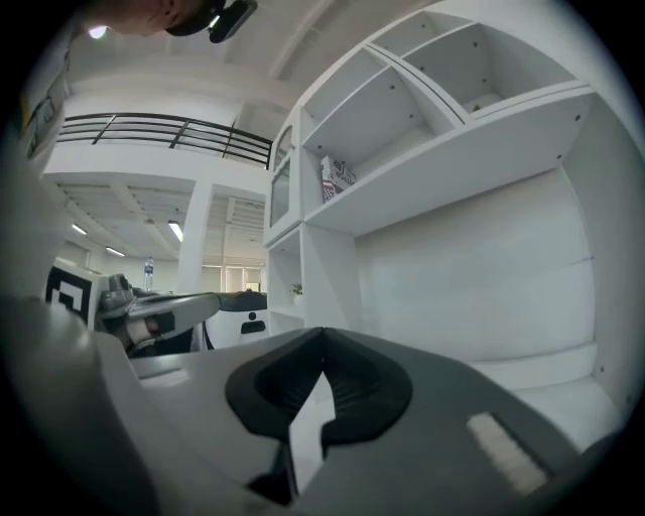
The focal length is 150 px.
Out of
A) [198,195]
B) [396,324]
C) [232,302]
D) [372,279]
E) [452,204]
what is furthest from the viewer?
[198,195]

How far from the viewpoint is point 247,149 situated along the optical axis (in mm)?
2172

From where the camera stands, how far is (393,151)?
0.47m

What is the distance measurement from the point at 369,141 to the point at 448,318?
2.127 feet

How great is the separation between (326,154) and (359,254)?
0.43 meters

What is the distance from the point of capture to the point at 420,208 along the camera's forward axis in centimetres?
36.4

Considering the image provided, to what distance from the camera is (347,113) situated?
1.222ft

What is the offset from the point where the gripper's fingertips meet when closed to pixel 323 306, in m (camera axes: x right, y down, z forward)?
(0.004, 0.091, 0.296)

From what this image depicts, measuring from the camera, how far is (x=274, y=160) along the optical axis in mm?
691

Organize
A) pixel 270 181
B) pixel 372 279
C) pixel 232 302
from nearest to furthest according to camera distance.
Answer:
pixel 372 279 → pixel 270 181 → pixel 232 302

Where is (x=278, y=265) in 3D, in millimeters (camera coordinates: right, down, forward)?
(-193, 47, 628)

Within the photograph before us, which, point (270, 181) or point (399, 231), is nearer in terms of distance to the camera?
point (399, 231)

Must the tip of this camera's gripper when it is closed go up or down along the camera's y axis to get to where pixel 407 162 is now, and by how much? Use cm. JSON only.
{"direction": "up", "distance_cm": 20.5}

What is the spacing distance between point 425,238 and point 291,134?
0.67m

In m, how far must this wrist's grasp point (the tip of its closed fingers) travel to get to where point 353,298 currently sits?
0.41

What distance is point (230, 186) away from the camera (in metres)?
1.69

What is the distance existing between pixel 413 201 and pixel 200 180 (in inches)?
87.32

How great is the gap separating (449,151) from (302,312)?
48.4cm

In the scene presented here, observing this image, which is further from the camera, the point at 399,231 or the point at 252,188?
the point at 252,188

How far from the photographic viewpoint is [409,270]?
0.45m

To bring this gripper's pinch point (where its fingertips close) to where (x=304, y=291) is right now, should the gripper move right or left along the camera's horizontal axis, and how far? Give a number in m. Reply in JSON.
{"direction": "left", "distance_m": 0.042}

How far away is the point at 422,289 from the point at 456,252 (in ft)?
0.48

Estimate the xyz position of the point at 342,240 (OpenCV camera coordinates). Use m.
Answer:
(0.061, -0.048, 0.512)

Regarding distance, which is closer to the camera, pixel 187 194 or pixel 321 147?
pixel 321 147

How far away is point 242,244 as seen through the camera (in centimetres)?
290.8

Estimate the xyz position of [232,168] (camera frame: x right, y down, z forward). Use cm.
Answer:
(-124.1, -115.8, 171.4)

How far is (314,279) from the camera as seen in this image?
40.3 cm
